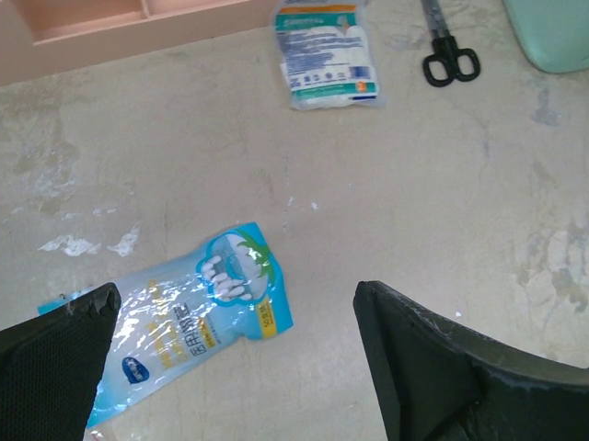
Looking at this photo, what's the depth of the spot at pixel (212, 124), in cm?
The distance between the lens and the spot at pixel (212, 124) is 32.6 cm.

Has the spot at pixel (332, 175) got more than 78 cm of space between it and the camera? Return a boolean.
false

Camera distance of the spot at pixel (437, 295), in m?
The spot at pixel (437, 295) lies at roughly 0.364 m from the camera.

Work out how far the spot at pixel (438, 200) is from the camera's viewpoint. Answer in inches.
The spot at pixel (438, 200) is at a depth of 14.8 in.

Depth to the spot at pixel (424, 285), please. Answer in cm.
The spot at pixel (424, 285) appears at a camera distance of 36.1 cm.

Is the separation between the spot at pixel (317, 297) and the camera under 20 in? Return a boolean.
true

